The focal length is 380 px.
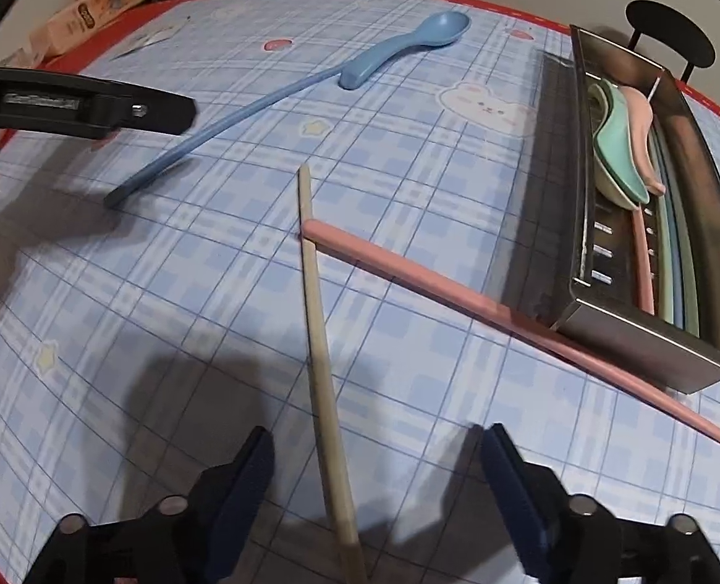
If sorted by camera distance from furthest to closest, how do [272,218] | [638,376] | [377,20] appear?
[377,20] → [272,218] → [638,376]

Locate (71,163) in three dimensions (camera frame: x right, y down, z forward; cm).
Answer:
(-22.3, -10.7, 22.0)

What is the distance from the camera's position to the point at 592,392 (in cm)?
12.3

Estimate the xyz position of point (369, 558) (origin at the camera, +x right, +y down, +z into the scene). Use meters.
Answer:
(0.002, 0.085, 0.100)

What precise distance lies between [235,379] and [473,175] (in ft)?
0.476

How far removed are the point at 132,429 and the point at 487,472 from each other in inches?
5.24

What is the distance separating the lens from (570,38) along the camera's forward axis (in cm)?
29.3

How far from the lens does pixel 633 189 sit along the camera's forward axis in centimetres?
14.4

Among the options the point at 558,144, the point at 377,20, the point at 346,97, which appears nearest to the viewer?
the point at 558,144

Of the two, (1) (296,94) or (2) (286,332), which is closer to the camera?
(2) (286,332)

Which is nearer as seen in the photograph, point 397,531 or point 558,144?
point 397,531

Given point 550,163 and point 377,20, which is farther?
point 377,20

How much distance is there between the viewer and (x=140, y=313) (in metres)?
0.150

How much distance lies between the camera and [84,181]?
0.204m

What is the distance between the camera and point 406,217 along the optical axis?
166 mm

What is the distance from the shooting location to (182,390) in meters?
0.132

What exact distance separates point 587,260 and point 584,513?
3.02 inches

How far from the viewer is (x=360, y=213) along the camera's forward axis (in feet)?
0.554

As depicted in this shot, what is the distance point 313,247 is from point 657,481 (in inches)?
6.87

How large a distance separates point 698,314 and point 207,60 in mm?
391

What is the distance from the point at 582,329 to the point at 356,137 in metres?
0.148

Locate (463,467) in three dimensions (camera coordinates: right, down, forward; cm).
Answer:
(3.5, 5.8, 11.4)

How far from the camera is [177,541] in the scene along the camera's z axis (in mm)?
58
